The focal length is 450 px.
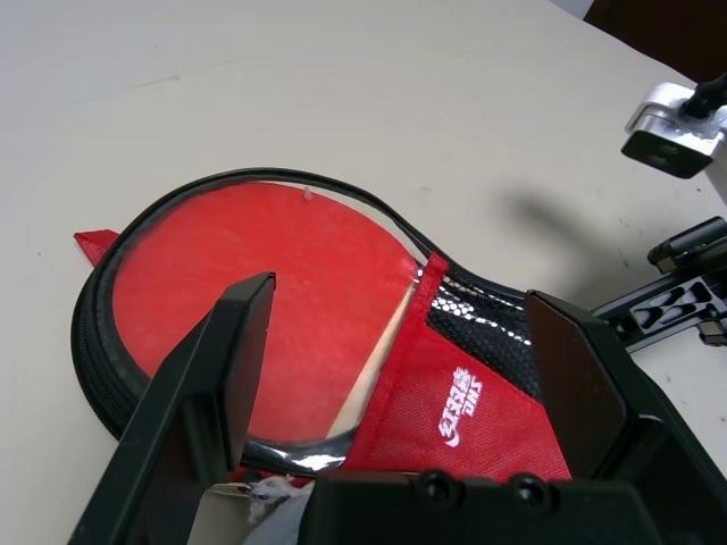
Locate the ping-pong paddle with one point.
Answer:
(295,295)

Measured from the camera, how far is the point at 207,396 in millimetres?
77

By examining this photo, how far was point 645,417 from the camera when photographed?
7.7 centimetres

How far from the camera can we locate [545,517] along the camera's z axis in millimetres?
57

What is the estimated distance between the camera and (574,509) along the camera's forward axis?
0.058 meters

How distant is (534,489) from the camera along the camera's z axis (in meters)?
0.061

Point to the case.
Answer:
[510,438]

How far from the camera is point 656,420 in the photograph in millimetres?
76

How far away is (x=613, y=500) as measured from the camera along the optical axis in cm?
5.9

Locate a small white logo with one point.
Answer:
(460,407)

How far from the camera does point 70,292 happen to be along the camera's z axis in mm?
226

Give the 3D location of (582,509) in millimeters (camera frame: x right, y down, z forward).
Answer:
(28, 30, 58)
